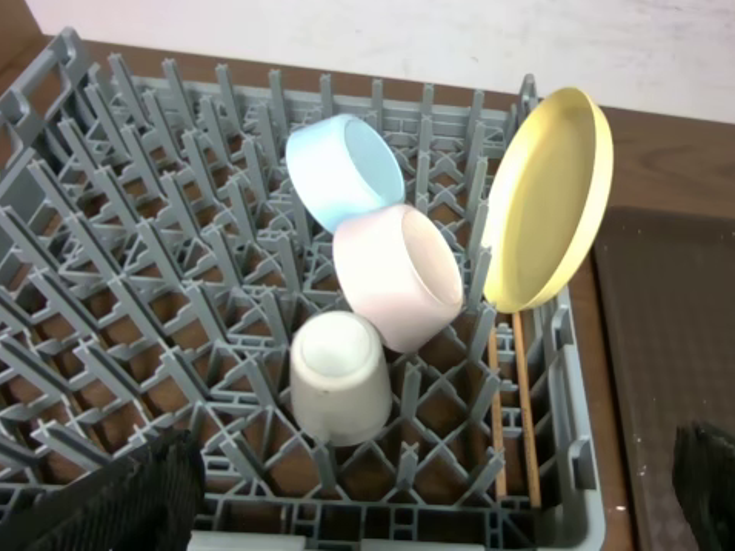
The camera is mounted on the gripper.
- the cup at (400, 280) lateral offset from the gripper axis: left by 0.9 inches
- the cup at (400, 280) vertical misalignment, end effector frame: down by 3.3 inches
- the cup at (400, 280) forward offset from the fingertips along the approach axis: 9.4 inches
